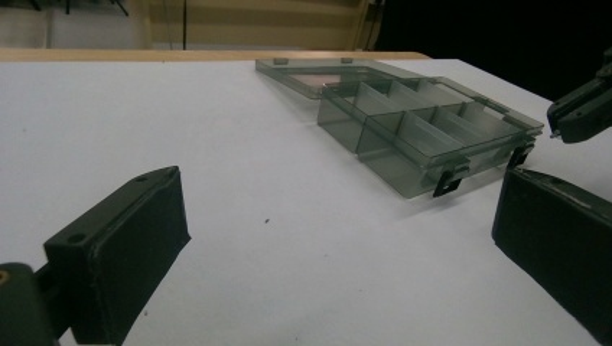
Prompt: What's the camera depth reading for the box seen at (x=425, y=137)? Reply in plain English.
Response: Relative to the camera, the box seen at (x=425, y=137) sits at a depth of 0.268 m.

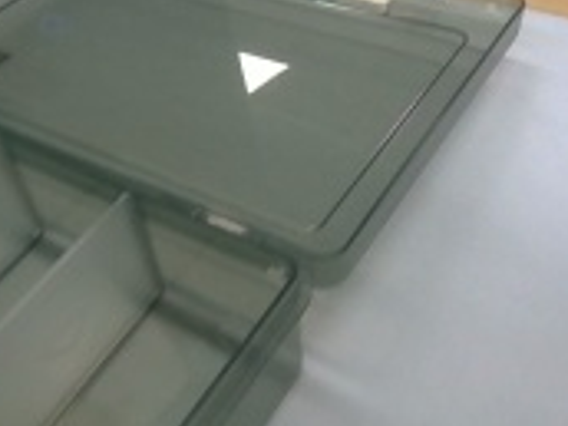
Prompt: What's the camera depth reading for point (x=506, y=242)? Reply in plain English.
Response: Relative to the camera, point (x=506, y=242) sits at a depth of 0.205 m.

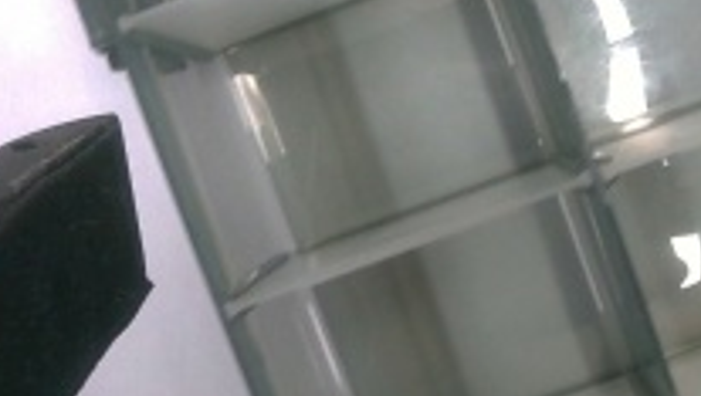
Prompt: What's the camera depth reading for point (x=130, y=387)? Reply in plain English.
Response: Relative to the camera, point (x=130, y=387) sits at a depth of 0.173 m.

